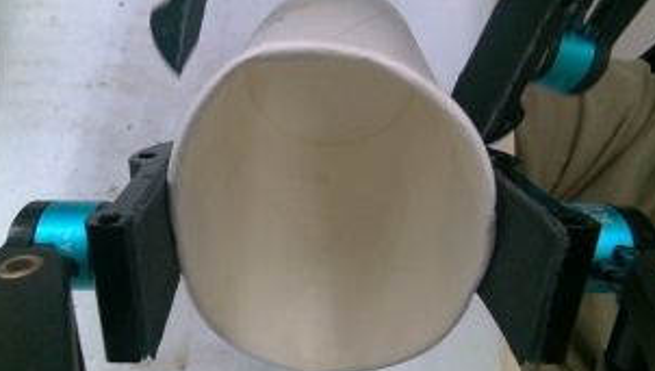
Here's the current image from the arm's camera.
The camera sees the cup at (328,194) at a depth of 12.3 centimeters.
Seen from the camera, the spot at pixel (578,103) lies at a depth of 34.0 centimeters.
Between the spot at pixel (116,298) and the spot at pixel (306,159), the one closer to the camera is the spot at pixel (116,298).
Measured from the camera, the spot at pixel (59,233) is 7.7 centimeters away.
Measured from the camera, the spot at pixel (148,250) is 7.5 centimeters away.
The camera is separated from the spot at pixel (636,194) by 30.9 centimeters.
